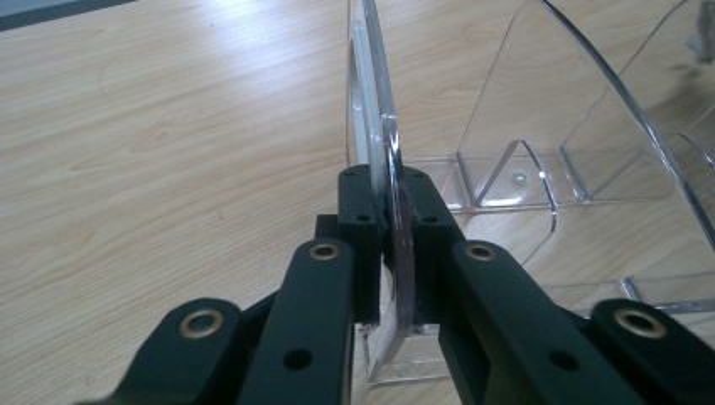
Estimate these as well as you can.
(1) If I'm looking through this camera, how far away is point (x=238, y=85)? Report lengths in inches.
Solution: Around 12 in.
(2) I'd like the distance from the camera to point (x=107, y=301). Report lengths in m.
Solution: Its depth is about 0.20 m.
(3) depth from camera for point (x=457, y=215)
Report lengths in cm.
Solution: Its depth is about 24 cm.
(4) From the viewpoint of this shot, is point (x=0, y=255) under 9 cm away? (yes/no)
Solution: no
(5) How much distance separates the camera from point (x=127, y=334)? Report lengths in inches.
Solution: It's 8 in away.
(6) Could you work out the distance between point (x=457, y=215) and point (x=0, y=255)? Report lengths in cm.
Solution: Roughly 28 cm.
